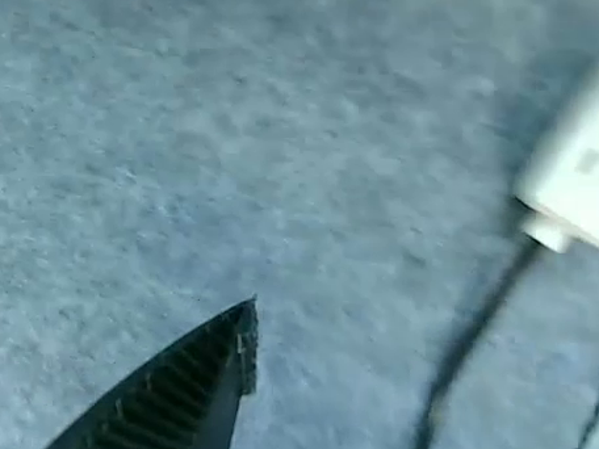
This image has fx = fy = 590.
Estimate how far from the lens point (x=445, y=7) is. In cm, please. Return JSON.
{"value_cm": 18.4}
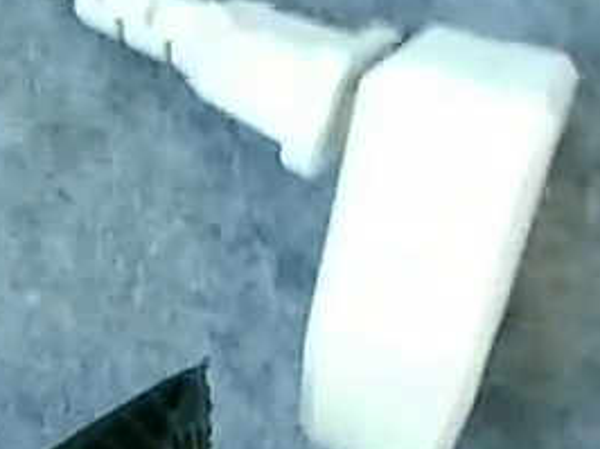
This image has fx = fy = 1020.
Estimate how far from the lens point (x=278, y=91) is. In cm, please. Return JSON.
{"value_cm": 13.6}
